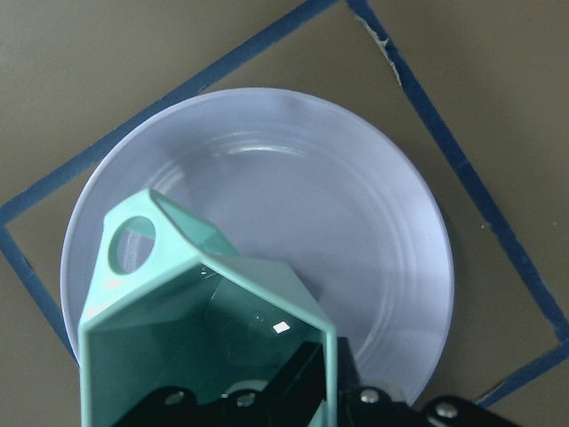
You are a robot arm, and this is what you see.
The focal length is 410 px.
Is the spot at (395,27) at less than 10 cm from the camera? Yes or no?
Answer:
no
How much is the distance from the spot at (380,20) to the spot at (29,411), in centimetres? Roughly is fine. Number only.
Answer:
30
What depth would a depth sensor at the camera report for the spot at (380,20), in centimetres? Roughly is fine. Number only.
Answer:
22
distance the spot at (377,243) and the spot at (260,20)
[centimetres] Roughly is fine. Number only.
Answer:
14
